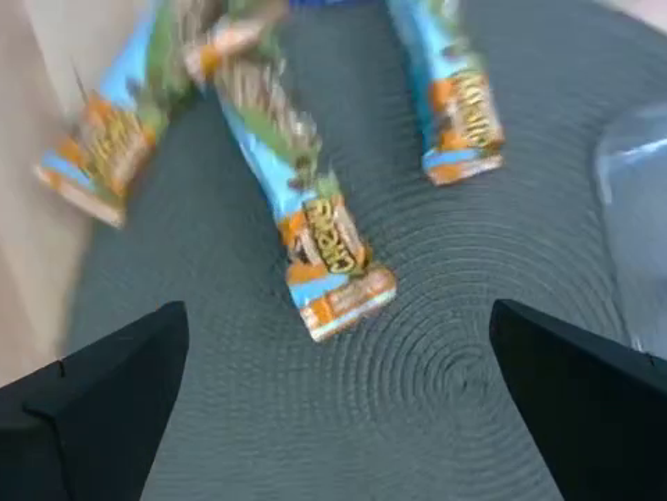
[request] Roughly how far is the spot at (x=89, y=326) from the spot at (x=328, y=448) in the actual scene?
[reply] The distance is about 0.123 m.
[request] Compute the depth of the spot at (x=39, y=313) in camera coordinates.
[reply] Roughly 0.197 m from the viewpoint.
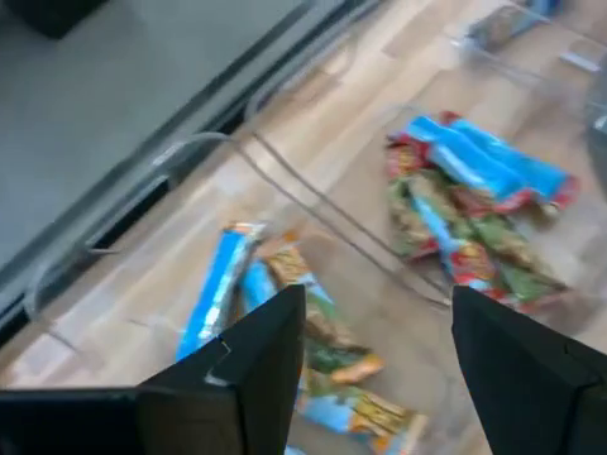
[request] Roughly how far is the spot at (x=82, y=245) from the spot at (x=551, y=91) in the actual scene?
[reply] The distance is about 0.488 m.
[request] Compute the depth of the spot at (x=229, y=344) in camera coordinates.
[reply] Roughly 0.073 m from the viewpoint.
